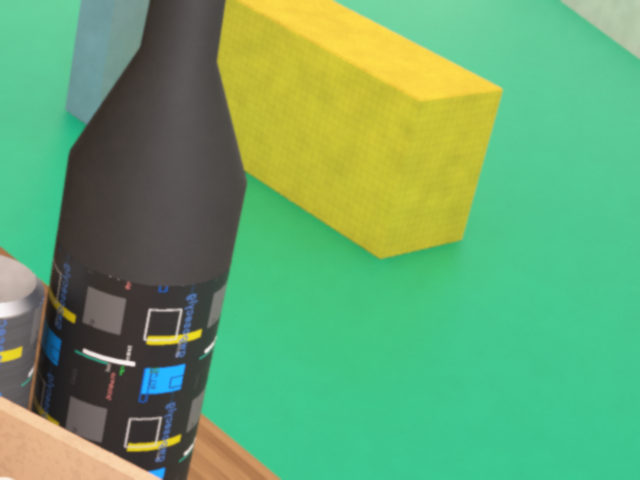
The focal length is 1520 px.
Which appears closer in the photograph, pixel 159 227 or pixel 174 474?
pixel 159 227

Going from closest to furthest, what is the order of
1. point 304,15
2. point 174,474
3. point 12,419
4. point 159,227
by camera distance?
point 12,419 < point 159,227 < point 174,474 < point 304,15

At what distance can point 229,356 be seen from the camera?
2.562 metres

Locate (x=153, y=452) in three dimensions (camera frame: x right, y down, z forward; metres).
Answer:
(-0.073, 0.093, 0.663)

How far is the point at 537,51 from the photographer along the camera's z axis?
179.98 inches

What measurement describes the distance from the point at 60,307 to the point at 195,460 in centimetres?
17.0

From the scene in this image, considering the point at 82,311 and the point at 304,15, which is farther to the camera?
the point at 304,15

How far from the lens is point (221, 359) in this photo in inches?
100.30

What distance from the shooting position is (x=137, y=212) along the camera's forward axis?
608mm

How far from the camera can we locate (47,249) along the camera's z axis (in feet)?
9.099

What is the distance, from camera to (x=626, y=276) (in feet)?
10.512

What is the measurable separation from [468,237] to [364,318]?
511 mm

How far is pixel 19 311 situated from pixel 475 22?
4.201 meters

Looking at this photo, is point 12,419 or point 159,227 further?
point 159,227

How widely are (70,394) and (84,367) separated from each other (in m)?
0.016

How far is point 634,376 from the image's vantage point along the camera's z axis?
110.31 inches

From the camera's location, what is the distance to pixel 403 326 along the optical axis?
109.87 inches

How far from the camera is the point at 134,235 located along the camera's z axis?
612 mm

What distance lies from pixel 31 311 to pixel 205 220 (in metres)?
0.082

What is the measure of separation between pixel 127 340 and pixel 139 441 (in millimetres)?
51

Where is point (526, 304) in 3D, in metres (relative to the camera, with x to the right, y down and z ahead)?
(0.406, 0.127, 2.982)

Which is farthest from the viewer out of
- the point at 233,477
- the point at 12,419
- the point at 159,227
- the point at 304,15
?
the point at 304,15

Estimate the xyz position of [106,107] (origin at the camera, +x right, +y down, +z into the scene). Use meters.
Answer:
(-0.087, -0.054, 0.618)
